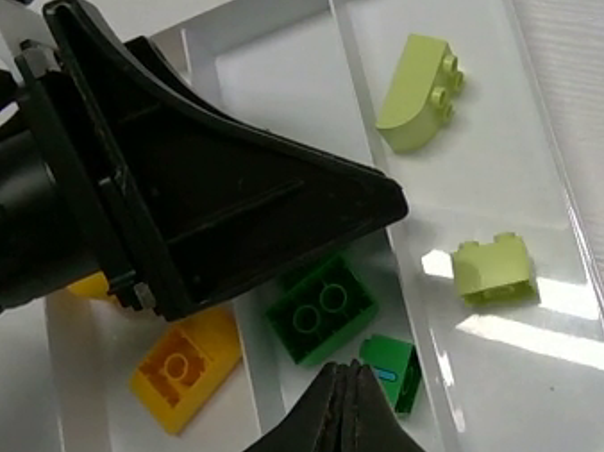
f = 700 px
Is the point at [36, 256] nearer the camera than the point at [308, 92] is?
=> Yep
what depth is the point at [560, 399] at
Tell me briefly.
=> The depth of the point at [560, 399] is 29.1 centimeters.
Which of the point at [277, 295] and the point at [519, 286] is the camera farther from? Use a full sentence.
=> Of the point at [277, 295] and the point at [519, 286], the one with the larger depth is the point at [277, 295].
